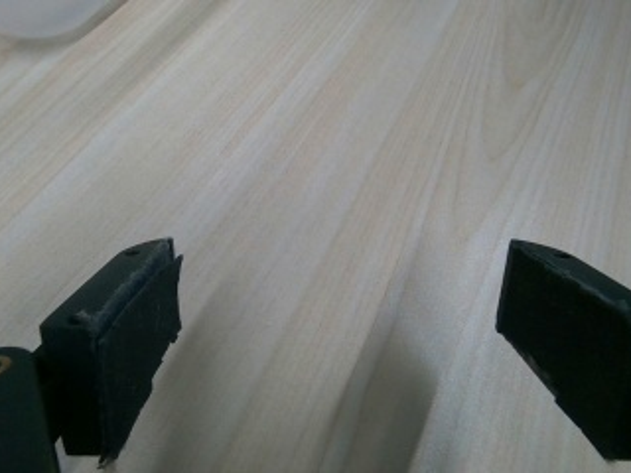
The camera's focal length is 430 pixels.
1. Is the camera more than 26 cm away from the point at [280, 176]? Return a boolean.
False
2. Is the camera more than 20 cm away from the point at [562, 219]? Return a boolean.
False
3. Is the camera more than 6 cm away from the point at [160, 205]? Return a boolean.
True
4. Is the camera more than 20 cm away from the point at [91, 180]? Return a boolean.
False
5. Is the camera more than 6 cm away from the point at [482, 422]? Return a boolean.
True
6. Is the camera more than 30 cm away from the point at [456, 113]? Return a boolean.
False
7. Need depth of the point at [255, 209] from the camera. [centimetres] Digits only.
13.4
